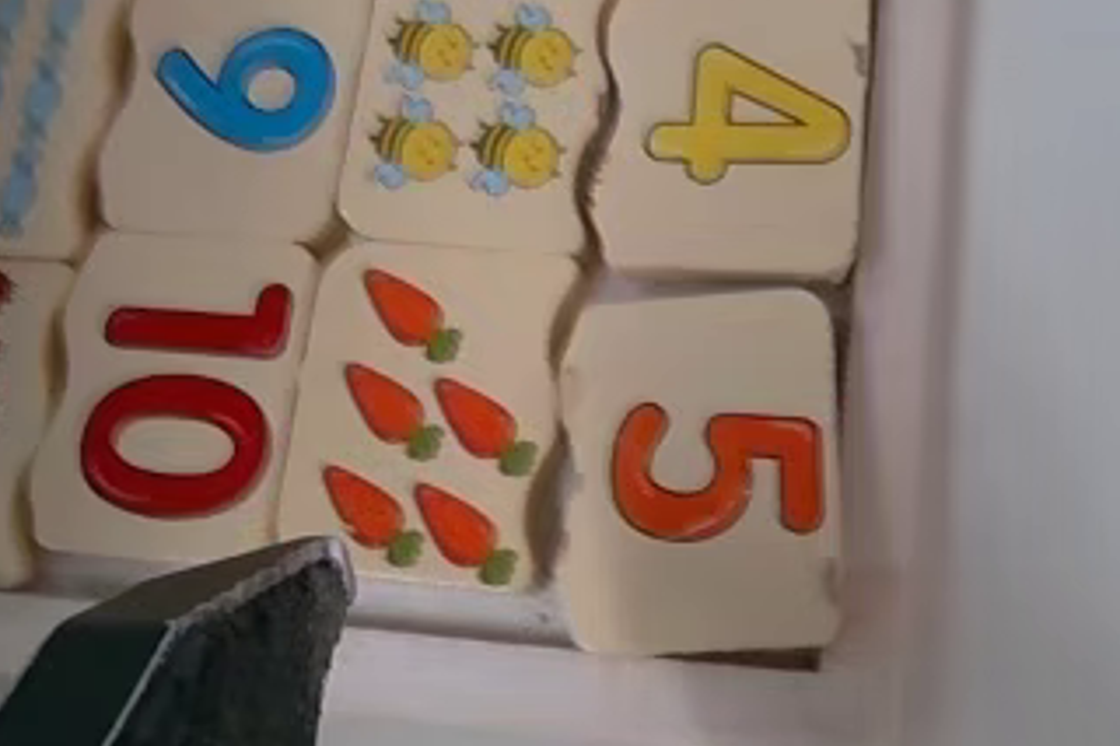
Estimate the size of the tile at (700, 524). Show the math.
Physical size ≈ 3.6 cm
Edge pixels: (700, 299), (700, 653)
Apparent size = 653 - 299 = 354 px
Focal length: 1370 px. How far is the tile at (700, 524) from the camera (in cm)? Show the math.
Depth = focal length × physical size / apparent size = 1370 × 3.6 / 354 = 13.9 cm
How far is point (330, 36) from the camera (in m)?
0.154
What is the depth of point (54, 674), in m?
0.071
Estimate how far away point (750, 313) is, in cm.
14.1
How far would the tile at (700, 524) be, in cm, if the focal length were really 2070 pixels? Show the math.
Depth = focal length × physical size / apparent size = 2070 × 3.6 / 354 = 21.1 cm
